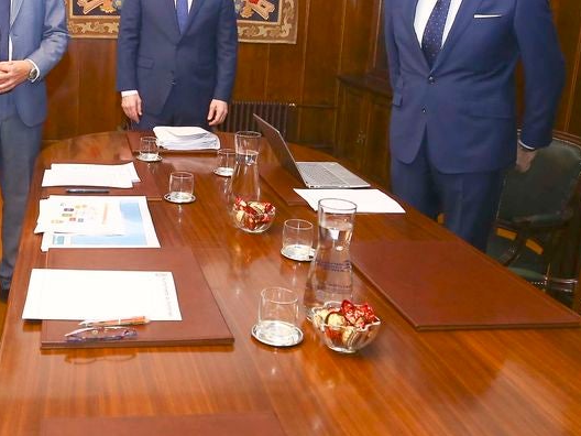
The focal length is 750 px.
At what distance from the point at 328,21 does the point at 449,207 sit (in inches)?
126

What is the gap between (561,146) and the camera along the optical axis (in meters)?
3.08

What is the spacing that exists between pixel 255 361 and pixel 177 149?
1587 mm

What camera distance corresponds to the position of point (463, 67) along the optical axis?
266 cm

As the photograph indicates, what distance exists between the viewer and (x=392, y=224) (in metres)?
2.10

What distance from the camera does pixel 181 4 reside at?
3.43 m

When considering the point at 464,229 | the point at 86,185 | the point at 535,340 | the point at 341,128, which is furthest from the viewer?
the point at 341,128

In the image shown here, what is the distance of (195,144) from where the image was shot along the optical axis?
109 inches

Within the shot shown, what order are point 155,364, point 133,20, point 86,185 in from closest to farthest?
1. point 155,364
2. point 86,185
3. point 133,20

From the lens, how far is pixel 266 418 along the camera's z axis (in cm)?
109

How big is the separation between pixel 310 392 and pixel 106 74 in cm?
449

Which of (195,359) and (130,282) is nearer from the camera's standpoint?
(195,359)

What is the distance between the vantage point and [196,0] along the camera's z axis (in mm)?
3420

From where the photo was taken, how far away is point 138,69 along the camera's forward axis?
3520mm

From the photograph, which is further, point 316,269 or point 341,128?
point 341,128

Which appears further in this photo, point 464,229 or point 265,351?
point 464,229

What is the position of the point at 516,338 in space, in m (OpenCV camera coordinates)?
(0.41, 0.22, 1.47)

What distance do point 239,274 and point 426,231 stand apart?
63cm

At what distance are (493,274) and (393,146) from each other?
1179mm

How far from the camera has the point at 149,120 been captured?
349cm

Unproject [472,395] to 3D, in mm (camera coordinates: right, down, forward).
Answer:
(276, 274, 1246)

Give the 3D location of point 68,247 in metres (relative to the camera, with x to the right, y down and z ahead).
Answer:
(-0.51, 0.07, 1.68)

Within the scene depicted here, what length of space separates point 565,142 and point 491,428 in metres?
2.15
